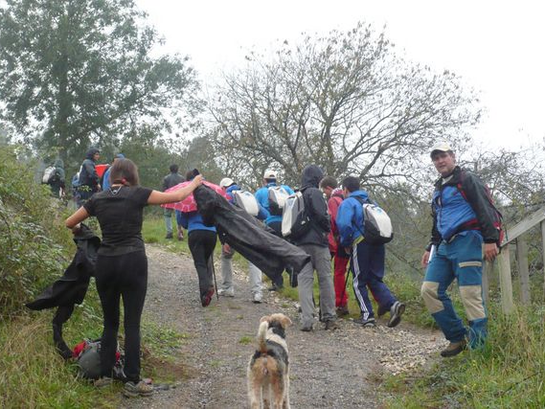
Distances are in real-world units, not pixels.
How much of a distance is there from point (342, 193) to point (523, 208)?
254 cm

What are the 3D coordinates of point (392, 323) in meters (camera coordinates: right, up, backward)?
(1.60, -1.59, -7.92)

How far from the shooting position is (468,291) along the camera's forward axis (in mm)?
5388

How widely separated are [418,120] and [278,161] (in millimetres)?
4342

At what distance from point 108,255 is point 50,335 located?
1.11 metres

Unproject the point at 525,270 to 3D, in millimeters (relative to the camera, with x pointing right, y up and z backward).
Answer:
(2881, -753, -6718)

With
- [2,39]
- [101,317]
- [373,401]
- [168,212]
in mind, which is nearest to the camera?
[373,401]

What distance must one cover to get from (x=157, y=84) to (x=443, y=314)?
26.5 metres

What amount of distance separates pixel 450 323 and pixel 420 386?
2.22 feet

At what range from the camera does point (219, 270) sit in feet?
42.1

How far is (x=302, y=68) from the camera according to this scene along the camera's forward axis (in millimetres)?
17956

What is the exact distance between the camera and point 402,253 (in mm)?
14043

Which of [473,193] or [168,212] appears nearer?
[473,193]

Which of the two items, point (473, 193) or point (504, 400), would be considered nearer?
point (504, 400)

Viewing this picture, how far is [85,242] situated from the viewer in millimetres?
5259

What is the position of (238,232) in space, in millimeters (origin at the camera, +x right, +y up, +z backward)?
(-371, -299, -6406)

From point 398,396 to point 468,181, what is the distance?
6.67 ft

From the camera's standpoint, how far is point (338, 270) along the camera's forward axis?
887 cm

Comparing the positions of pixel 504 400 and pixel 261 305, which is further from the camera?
pixel 261 305

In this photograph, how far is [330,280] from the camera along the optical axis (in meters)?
7.98

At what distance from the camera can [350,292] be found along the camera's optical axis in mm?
10619

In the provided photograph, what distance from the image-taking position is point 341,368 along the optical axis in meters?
6.19

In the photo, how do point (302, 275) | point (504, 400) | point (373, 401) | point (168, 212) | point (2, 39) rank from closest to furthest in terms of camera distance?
point (504, 400) < point (373, 401) < point (302, 275) < point (168, 212) < point (2, 39)
